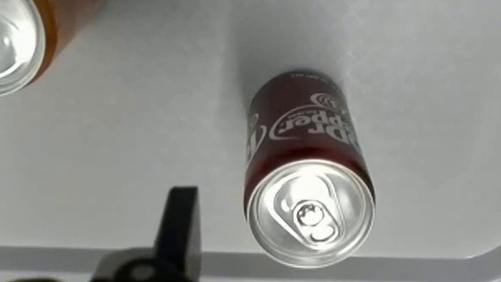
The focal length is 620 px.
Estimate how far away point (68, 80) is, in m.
0.35
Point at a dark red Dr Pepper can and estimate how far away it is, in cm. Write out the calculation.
Pixel: (309, 194)
Edge pixels: (245, 188), (360, 152)
Apparent span = √((360 - 245)² + (188 - 152)²) = 121 px
Real span ≈ 5.0 cm
Distance = focal length × real span / apparent span = 620 × 5.0 / 121 = 25.6 cm
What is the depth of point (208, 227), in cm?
38.9
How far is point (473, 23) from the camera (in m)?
0.33
